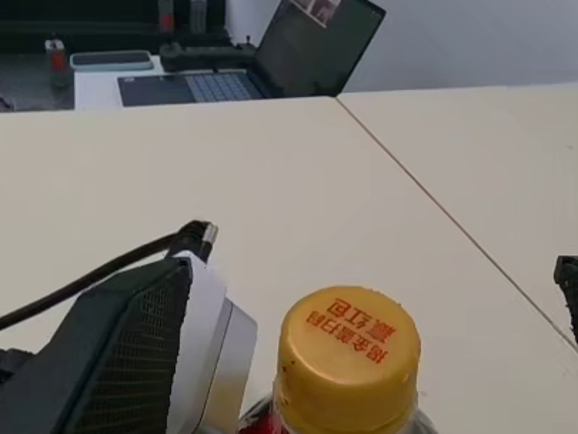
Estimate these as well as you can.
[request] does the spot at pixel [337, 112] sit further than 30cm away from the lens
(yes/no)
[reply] Yes
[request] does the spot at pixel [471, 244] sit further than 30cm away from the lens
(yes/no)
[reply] Yes
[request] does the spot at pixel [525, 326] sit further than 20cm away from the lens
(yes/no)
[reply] Yes
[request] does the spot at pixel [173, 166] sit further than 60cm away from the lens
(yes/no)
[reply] No
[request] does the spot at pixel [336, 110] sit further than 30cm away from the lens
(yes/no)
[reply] Yes
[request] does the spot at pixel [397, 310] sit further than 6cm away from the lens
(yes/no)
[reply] Yes
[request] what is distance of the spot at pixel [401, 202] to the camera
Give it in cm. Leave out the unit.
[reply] 44.8
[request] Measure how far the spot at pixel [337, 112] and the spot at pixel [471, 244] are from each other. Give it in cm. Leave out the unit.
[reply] 23.8
